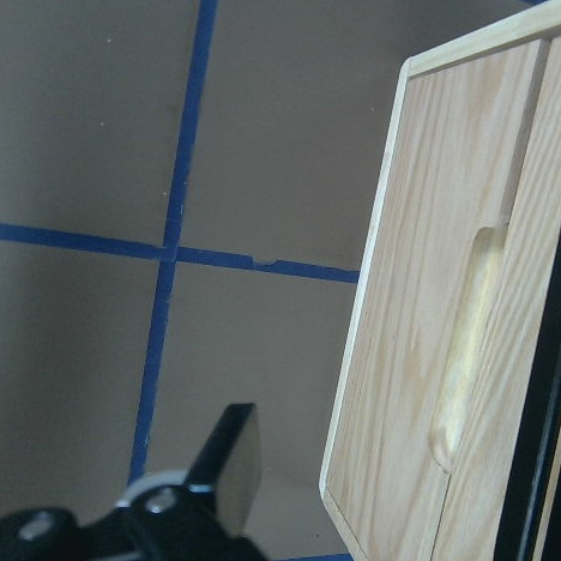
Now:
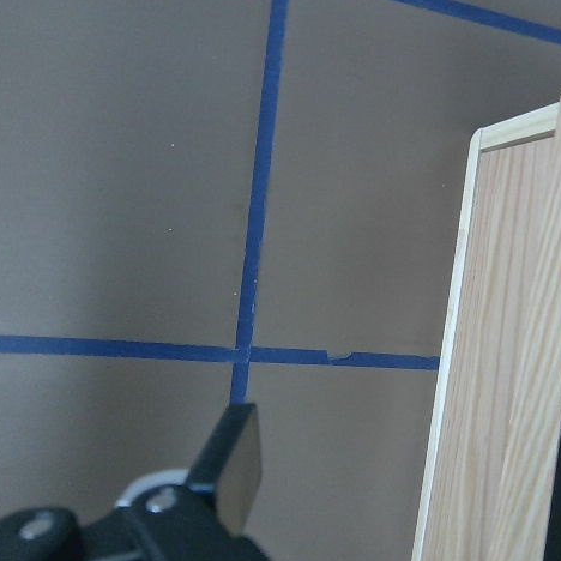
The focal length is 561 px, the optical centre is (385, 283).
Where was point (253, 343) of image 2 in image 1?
[180, 243]
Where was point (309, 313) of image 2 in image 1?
[238, 219]
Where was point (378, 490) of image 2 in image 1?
[295, 390]
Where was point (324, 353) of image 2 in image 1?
[250, 258]
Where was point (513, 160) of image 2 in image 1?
[435, 84]
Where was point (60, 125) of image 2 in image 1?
out of view
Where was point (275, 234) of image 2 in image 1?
[207, 139]
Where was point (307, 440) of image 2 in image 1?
[230, 339]
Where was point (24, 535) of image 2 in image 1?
on the gripper
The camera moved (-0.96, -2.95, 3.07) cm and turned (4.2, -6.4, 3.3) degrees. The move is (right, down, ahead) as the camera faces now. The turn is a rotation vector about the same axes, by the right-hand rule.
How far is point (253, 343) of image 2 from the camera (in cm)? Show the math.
Match in image 1: (180, 243)
Lens distortion: small
With the camera's turn undone = (180, 243) rotated by (-4.2, 6.4, -3.3) degrees = (248, 295)
Parallax in y = 295 - 343 = -48 px
Pixels from centre = 295 - 283 = 12 px
Depth = (focal length * move down - pixels from centre * move ahead) / parallax = (561 * (-2.95) - 12 * 3.07) / (-48) = (-1654.95 - 36.84) / (-48) = -1691.79 / (-48) = 35.2 cm
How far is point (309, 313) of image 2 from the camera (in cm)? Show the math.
Match in image 1: (238, 219)
Lens distortion: small
With the camera's turn undone = (238, 219) rotated by (-4.2, 6.4, -3.3) degrees = (302, 268)
Parallax in y = 268 - 313 = -45 px
Pixels from centre = 268 - 283 = -15 px
Depth = (focal length * move down - pixels from centre * move ahead) / parallax = (561 * (-2.95) - (-15) * 3.07) / (-45) = (-1654.95 - (-46.05)) / (-45) = -1608.9 / (-45) = 35.8 cm
